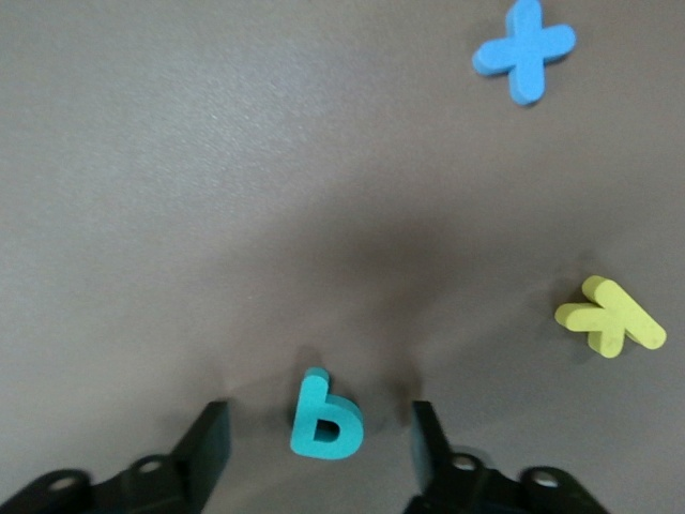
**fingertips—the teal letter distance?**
0.4 inches

